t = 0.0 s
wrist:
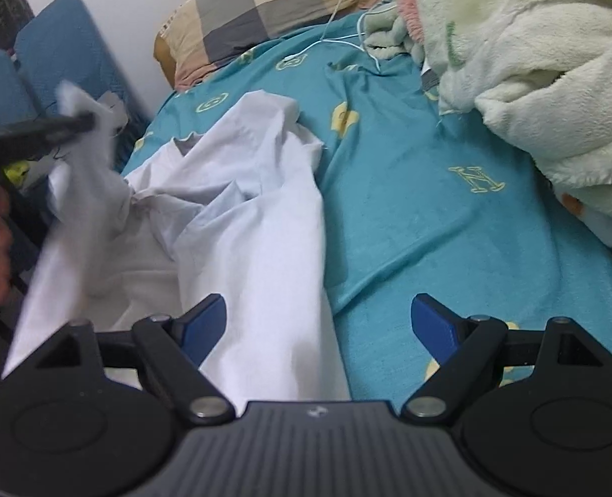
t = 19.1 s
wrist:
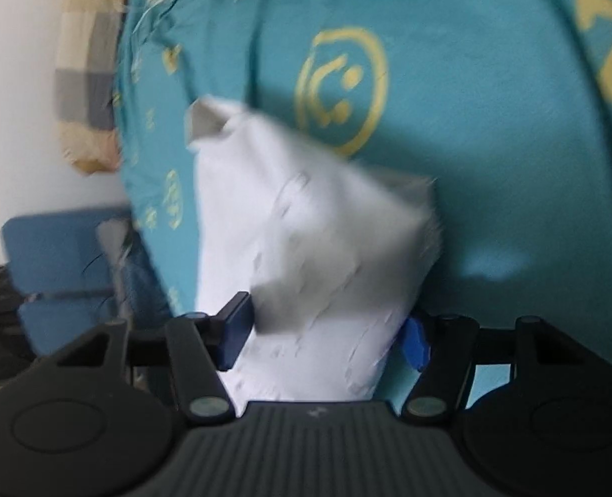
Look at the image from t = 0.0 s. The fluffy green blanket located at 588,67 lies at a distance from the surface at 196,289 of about 0.30 m.
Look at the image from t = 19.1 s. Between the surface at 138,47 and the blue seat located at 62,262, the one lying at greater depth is the blue seat located at 62,262.
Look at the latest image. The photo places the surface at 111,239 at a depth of 1.21 m.
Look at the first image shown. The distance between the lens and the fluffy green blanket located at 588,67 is 0.12 m.
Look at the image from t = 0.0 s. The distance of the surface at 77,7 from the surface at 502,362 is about 1.48 m.
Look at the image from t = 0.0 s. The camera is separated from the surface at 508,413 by 0.05 m.
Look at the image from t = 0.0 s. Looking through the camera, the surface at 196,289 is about 0.28 m away.
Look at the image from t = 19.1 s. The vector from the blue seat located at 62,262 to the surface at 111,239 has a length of 0.30 m.
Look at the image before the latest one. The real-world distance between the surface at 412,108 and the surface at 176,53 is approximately 0.81 m.
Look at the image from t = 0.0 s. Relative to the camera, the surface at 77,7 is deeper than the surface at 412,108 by 0.49 m.
